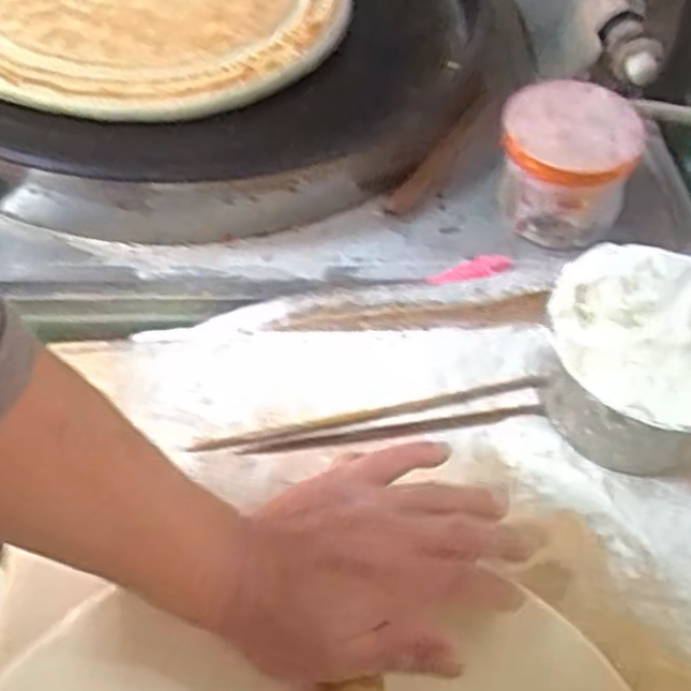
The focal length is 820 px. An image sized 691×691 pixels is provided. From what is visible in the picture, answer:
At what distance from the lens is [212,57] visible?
67.3cm

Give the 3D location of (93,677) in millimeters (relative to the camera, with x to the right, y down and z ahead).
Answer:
(-126, 166, 416)

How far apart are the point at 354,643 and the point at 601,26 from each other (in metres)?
0.525

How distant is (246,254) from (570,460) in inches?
10.70

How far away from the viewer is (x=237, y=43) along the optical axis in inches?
26.96

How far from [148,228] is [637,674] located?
437mm

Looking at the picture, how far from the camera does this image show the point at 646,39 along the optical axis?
63.9 centimetres

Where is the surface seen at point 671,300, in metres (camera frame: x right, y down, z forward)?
(0.201, -0.028, 0.497)

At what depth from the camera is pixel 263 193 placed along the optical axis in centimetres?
58.0

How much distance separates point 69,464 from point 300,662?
0.149 m

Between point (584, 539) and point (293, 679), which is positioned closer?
point (293, 679)

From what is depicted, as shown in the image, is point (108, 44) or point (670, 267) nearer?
point (670, 267)

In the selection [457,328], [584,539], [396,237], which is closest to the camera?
[584,539]

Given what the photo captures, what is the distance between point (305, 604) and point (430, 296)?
234 mm

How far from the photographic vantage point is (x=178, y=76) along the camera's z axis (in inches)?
25.67

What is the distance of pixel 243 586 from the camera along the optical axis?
38.6 centimetres

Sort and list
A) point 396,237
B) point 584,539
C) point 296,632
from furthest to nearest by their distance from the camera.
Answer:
point 396,237 → point 584,539 → point 296,632

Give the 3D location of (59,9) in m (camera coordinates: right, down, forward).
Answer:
(-0.244, -0.287, 0.697)

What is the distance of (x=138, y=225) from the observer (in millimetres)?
606

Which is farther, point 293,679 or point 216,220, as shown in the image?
point 216,220

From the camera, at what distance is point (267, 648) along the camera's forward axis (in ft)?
1.286

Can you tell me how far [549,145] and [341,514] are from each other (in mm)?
295

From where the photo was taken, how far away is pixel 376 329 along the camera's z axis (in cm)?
55.6
